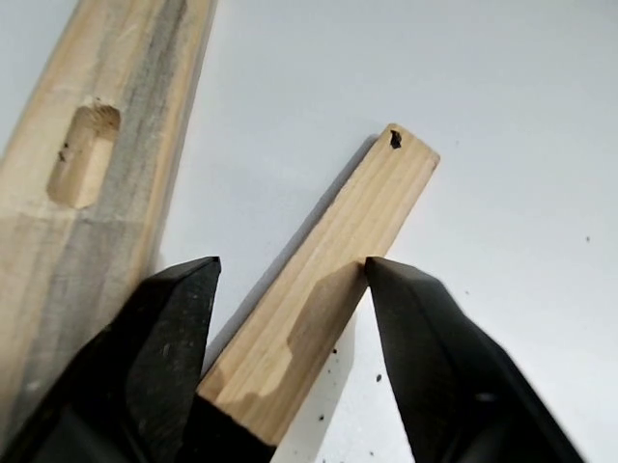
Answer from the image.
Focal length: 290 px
[request] Distance of the thin flat crossbar near [329, 289] from the lens?
[reply] approx. 10.3 cm
[request] How much distance separates the camera from the surface at [392, 247]?
[reply] approx. 13.0 cm
[request] depth of the surface at [29, 315]
[reply] approx. 8.1 cm
[request] What distance separates the surface at [29, 315] from the surface at [384, 352]?
[reply] approx. 10.0 cm
[request] how far away is the surface at [195, 83] from the camera in this shot
[reply] approx. 13.1 cm
[request] What's the distance from my viewpoint to the surface at [95, 54]?
[reply] approx. 10.9 cm
[request] What depth would a depth sensor at the camera report for the surface at [255, 122]?
[reply] approx. 13.6 cm
